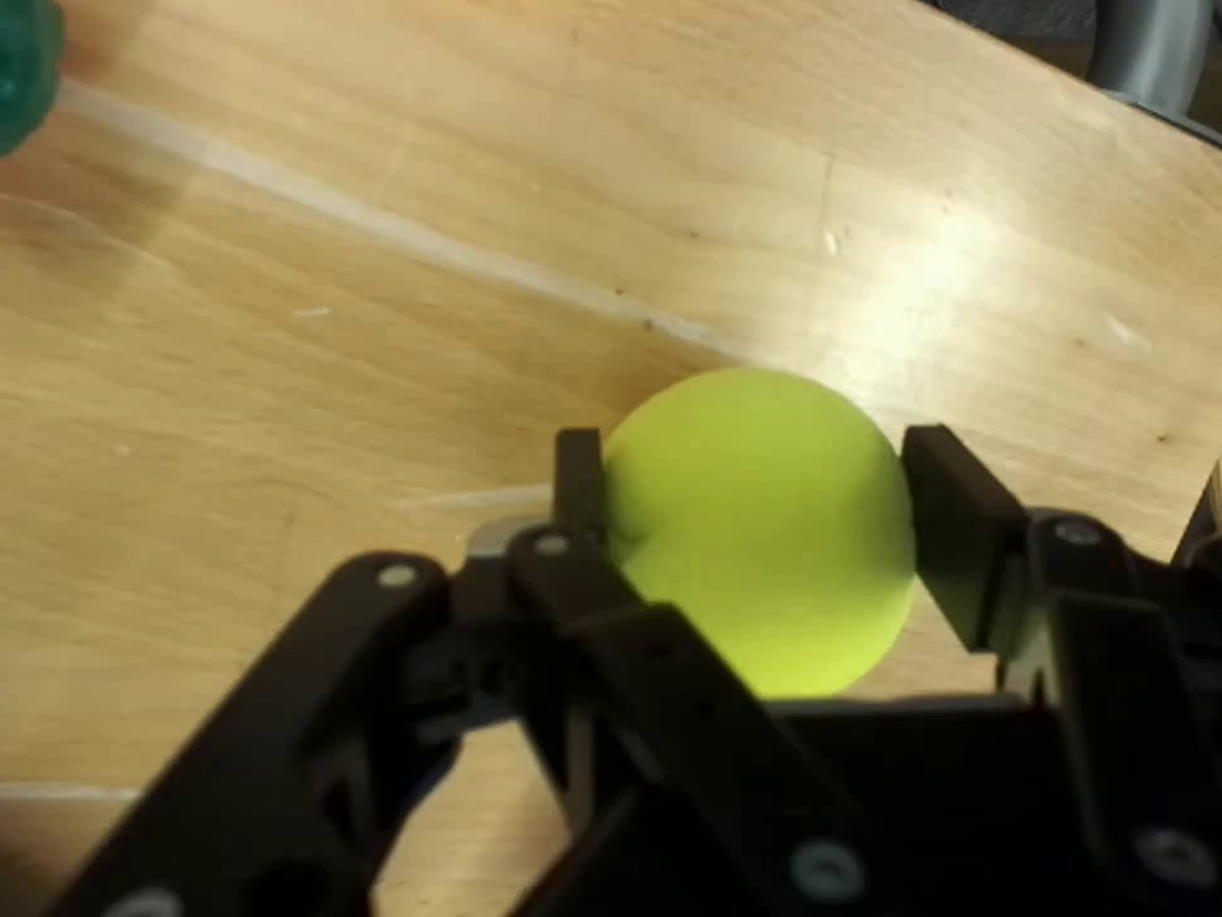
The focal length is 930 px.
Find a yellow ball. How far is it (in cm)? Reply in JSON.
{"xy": [756, 485], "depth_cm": 15.1}
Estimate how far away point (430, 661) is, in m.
0.112
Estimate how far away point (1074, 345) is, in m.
0.203
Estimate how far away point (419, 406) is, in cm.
17.6
